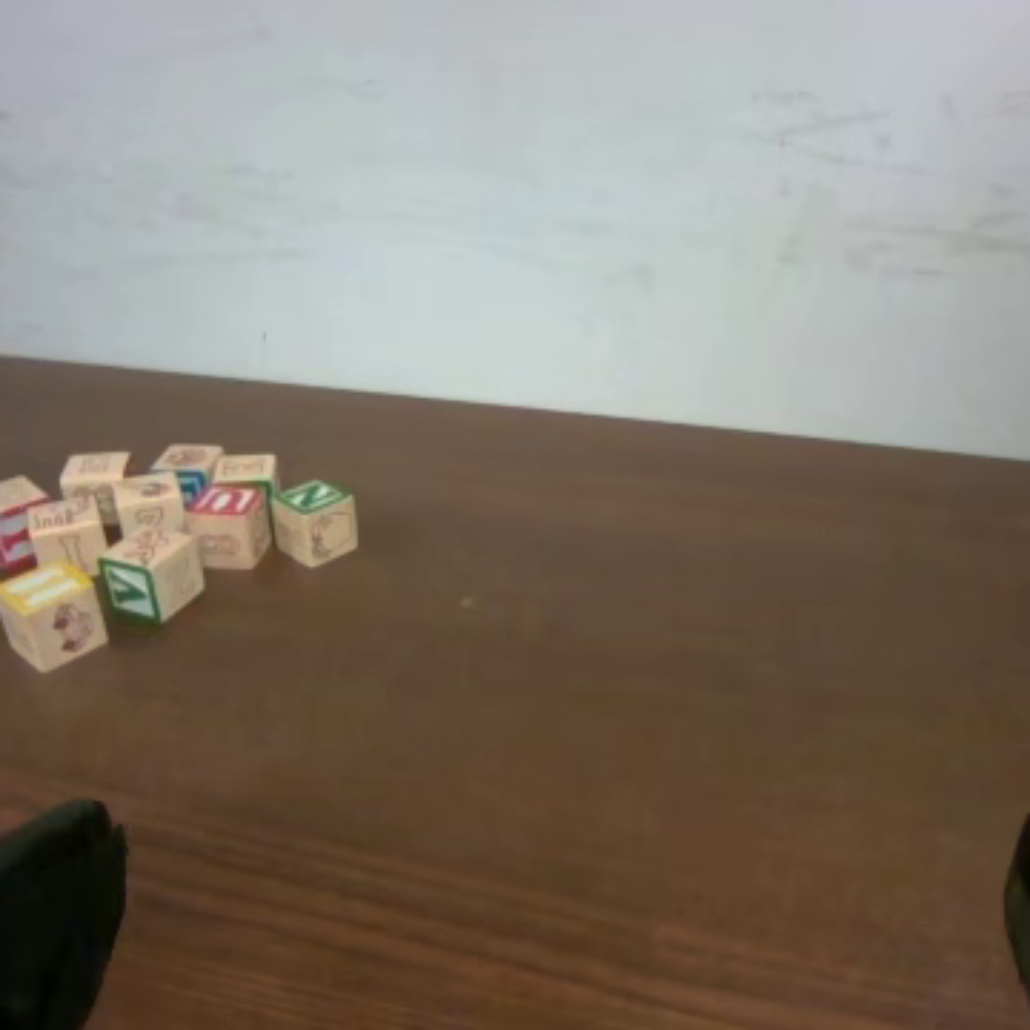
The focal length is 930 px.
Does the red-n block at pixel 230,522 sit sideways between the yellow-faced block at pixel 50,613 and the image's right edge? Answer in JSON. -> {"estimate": "yes"}
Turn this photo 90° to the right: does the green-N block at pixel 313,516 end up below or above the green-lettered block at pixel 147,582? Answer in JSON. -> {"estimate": "below"}
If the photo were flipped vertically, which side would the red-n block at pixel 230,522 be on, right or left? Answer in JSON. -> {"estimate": "left"}
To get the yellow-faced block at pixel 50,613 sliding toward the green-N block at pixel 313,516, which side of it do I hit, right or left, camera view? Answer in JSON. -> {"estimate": "left"}
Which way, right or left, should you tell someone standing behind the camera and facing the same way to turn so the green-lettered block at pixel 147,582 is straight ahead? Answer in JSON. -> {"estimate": "left"}
